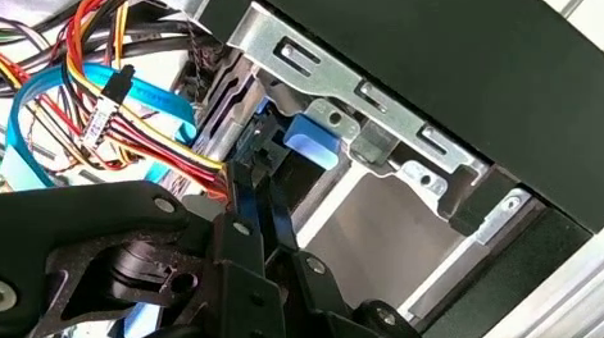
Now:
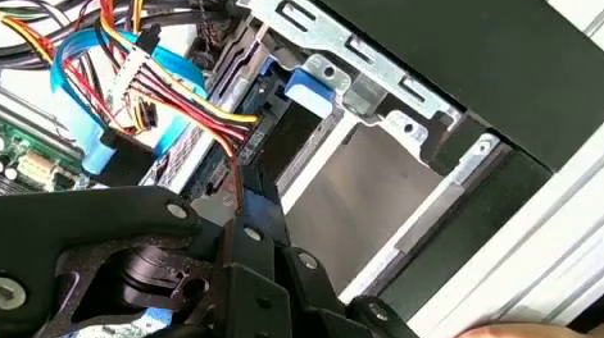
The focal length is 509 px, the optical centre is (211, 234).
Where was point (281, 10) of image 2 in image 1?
[279, 52]
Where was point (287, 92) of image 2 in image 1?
[286, 141]
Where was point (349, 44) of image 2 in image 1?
[359, 90]
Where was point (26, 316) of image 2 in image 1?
on the gripper
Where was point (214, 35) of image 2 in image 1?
[207, 57]
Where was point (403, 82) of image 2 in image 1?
[421, 133]
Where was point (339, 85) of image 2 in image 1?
[346, 132]
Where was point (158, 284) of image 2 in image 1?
moved
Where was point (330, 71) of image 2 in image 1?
[336, 117]
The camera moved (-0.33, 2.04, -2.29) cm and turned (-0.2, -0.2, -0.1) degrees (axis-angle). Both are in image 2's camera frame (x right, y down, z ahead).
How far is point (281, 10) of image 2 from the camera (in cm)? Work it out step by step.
Match in image 1: (279, 52)
Lens distortion: small
Corrected for the turn = (279, 52) rotated by (0.2, 0.2, 0.1) degrees = (281, 50)
Parallax in y = 50 - 10 = 40 px
Pixels from centre = 50 - 234 = -184 px
Depth = (focal length × move down - pixels from centre × move ahead) / parallax = (509 × 2.04 - (-184) × (-2.29)) / 40 = (1038.36 - 421.36) / 40 = 617 / 40 = 15.4 cm
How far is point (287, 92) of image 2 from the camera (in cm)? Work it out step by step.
Match in image 1: (286, 141)
Lens distortion: small
Corrected for the turn = (286, 141) rotated by (0.2, 0.2, 0.1) degrees = (288, 139)
Parallax in y = 139 - 92 = 47 px
Pixels from centre = 139 - 234 = -95 px
Depth = (focal length × move down - pixels from centre × move ahead) / parallax = (509 × 2.04 - (-95) × (-2.29)) / 47 = (1038.36 - 217.55) / 47 = 820.81 / 47 = 17.5 cm
